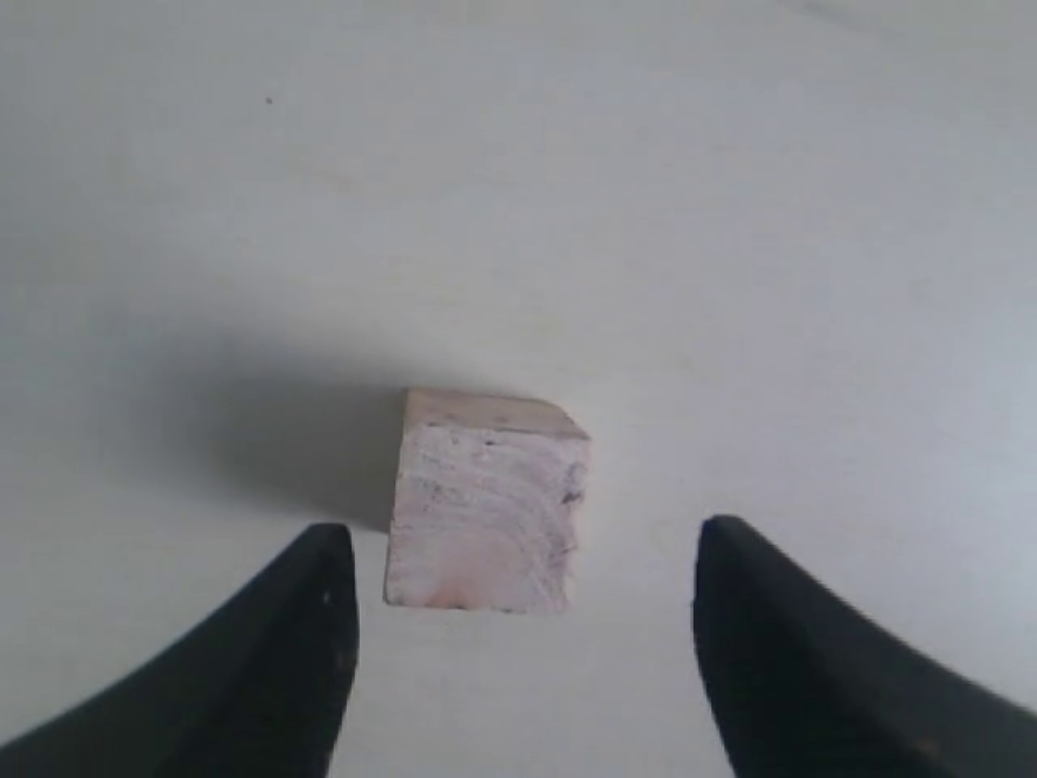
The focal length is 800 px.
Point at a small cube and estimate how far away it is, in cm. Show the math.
Position in the image: (491, 477)
Edge pixels: (396, 494), (573, 516)
Size in the image = √((573 - 396)² + (516 - 494)²) = 178 px
Actual size ≈ 3.6 cm
Depth = focal length × actual size / size in the image = 800 × 3.6 / 178 = 16.2 cm
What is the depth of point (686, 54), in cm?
20.4
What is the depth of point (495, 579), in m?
0.162
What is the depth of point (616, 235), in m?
0.205
